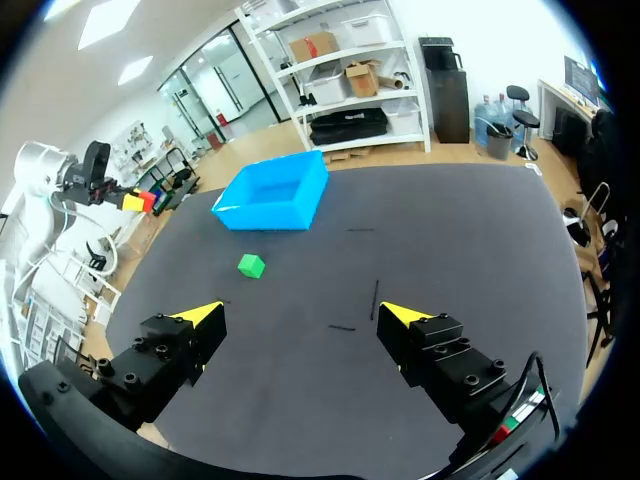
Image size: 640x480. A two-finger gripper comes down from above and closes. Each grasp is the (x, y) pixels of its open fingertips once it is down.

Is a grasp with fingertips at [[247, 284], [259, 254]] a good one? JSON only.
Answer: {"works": true}

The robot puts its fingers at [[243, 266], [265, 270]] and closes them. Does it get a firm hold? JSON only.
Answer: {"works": true}

